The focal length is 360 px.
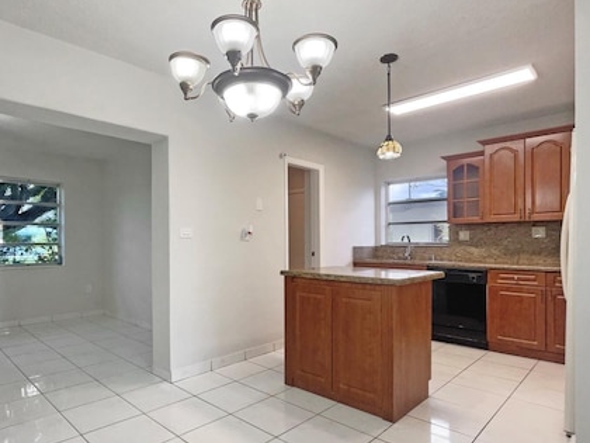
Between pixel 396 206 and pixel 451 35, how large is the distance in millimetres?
3438

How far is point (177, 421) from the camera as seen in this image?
7.60 ft

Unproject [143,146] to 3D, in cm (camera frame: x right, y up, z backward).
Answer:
(-213, 103, -489)

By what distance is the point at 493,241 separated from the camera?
505 cm

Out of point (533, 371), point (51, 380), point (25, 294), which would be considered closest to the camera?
point (51, 380)

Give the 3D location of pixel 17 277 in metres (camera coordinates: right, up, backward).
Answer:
(-4.10, -0.83, -4.81)

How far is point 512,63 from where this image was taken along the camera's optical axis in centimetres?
332

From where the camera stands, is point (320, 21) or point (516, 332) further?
point (516, 332)

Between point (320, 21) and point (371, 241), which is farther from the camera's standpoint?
point (371, 241)

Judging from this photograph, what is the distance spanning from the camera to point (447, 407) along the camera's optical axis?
2.76m

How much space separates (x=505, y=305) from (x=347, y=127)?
106 inches

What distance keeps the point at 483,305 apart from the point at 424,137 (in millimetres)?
2469

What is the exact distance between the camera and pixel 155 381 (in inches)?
117

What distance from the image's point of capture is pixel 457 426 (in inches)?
96.8

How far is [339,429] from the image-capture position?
2331 mm

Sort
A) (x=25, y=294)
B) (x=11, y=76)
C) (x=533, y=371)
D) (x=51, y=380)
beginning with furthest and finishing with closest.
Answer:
(x=25, y=294) → (x=533, y=371) → (x=51, y=380) → (x=11, y=76)

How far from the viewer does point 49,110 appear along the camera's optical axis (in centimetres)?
239

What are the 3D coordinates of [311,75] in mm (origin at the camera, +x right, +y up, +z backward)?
(57, 675, -1763)

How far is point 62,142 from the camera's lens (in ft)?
15.1

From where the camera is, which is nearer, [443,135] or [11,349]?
[11,349]

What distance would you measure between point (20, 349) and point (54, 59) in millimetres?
3235

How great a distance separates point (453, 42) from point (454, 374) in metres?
2.77

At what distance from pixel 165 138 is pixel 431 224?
412cm
